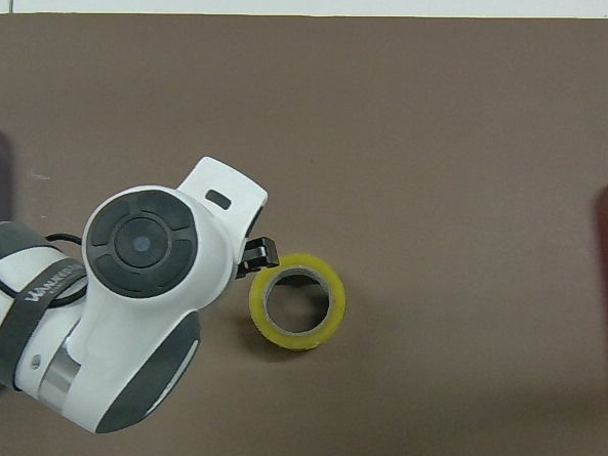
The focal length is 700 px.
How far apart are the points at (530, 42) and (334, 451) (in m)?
0.570
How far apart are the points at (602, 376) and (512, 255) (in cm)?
18.1
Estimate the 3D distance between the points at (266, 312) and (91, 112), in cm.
34.4
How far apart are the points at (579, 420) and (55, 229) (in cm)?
68.0
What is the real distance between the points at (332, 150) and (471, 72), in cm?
20.2
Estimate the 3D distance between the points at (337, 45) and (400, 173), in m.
0.182
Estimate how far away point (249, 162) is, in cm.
87.6
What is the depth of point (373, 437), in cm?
84.1
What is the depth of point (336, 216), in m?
0.874
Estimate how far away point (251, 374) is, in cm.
84.9
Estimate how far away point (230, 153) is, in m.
0.880
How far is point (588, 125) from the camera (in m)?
0.880
